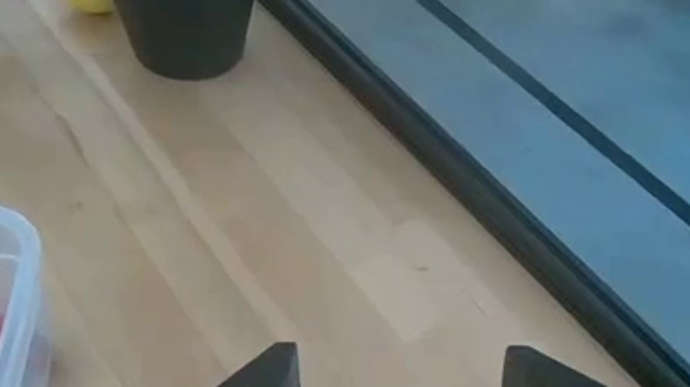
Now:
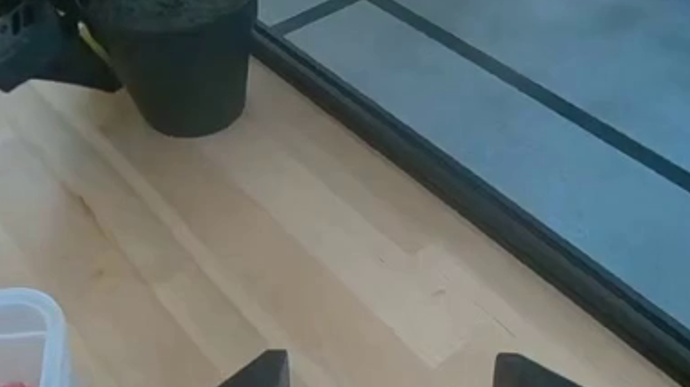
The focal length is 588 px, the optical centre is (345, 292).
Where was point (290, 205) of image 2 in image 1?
[283, 161]
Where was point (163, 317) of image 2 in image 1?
[140, 258]
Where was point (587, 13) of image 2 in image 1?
[596, 17]
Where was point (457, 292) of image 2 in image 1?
[439, 270]
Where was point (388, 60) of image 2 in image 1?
[393, 35]
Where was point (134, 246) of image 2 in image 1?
[118, 182]
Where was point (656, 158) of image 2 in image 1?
[642, 171]
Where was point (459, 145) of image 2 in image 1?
[452, 131]
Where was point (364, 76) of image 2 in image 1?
[367, 48]
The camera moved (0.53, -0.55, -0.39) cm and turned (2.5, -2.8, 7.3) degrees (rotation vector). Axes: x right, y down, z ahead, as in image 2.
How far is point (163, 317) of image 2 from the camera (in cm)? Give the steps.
In image 1: (140, 258)
Lens distortion: small
Corrected for the turn = (140, 258) rotated by (-2.5, 2.8, -7.3) degrees = (171, 308)
Parallax in y = 308 - 317 = -9 px, too small to triangulate
Estimated depth ≈ 34.3 cm
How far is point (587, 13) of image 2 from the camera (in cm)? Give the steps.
In image 1: (596, 17)
Lens distortion: small
Corrected for the turn = (596, 17) rotated by (-2.5, 2.8, -7.3) degrees = (589, 11)
Parallax in x = 589 - 587 = 2 px, too small to triangulate
Estimated depth ≈ 225.1 cm
